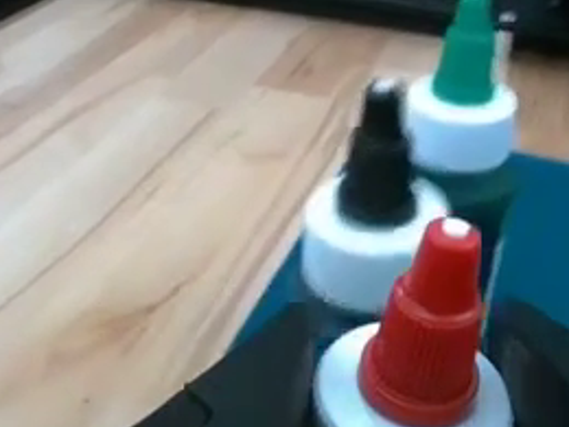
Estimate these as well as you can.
Destination is the red nozzle. Moving the black-tipped bottle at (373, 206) there: closer to the camera or farther from the camera?
[A] farther
[B] closer
Answer: [B]
Assess: is the red nozzle too wide for a finger spread of 2.6 cm?
[A] No
[B] Yes
Answer: [A]
Horizontal centring check: should the red nozzle move left or right, with the camera held still?
[A] right
[B] left
Answer: [B]
